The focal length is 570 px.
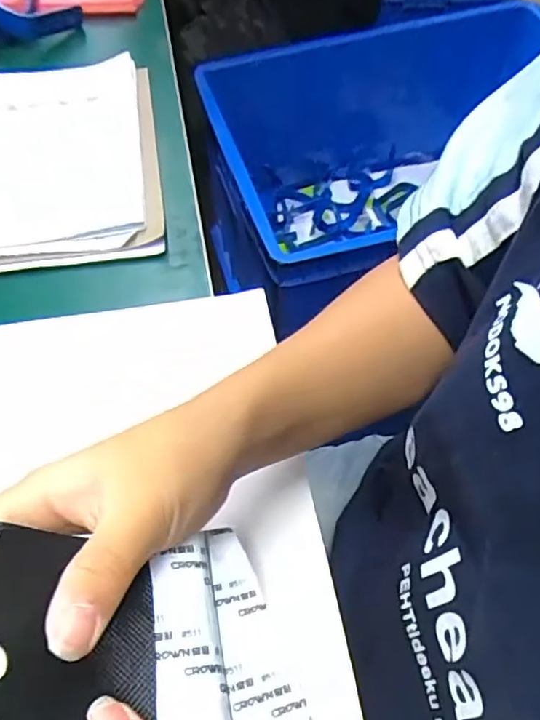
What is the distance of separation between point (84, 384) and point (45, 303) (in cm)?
6.4

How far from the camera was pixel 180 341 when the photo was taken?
40.8 centimetres

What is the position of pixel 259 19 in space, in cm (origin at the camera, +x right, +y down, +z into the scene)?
(-1.9, -49.3, 92.6)

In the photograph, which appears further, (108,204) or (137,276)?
(108,204)

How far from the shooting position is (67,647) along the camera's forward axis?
0.486 feet

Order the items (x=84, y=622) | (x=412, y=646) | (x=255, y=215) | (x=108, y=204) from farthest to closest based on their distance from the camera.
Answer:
1. (x=255, y=215)
2. (x=108, y=204)
3. (x=412, y=646)
4. (x=84, y=622)

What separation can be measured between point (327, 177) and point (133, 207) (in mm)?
556

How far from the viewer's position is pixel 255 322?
404 mm

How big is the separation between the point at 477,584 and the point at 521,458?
0.064 meters

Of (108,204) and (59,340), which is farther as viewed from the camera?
(108,204)

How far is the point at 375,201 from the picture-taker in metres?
1.051

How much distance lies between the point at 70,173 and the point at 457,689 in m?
0.540

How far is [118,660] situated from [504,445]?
151mm

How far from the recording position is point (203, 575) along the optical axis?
20.1 centimetres

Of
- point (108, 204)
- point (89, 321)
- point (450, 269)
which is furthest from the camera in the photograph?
point (108, 204)

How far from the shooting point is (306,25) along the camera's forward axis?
101.2cm

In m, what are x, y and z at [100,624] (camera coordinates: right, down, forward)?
(-0.050, 0.078, 0.158)

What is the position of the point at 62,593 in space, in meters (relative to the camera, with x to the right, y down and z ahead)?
(-0.061, 0.068, 0.158)

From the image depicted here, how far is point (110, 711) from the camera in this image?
0.151m

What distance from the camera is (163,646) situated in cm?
17.7

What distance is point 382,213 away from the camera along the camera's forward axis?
3.381 feet

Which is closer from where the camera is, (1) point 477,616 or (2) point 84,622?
(2) point 84,622

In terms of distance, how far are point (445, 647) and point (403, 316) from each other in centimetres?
16.2
